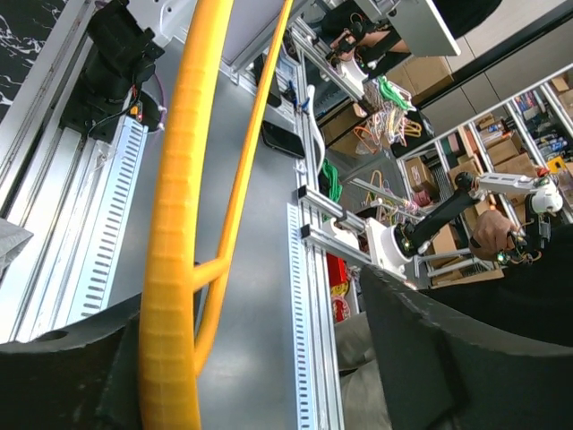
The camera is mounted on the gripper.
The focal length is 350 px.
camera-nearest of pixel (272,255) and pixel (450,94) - pixel (272,255)
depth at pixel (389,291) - 104 mm
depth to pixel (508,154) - 3146 mm
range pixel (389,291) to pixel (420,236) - 838 mm
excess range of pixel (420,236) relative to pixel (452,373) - 820 mm
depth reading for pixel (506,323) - 730 mm
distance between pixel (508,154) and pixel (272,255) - 3255 mm
